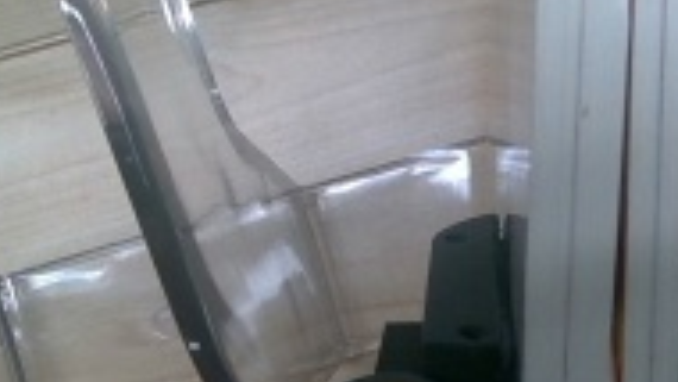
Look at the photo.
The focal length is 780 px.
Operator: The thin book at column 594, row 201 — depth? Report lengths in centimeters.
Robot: 7.1 cm.
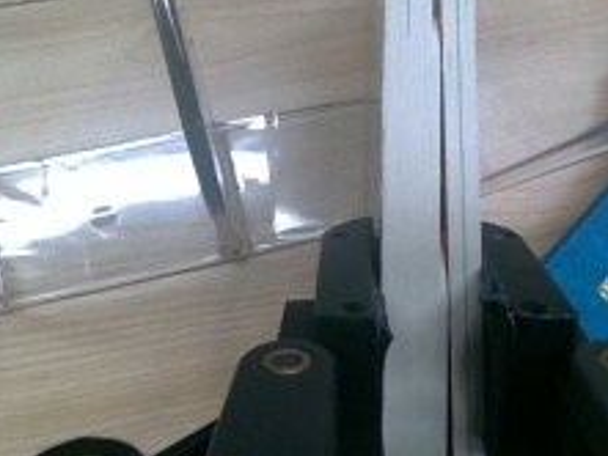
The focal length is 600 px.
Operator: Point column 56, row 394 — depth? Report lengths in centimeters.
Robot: 20.3 cm.
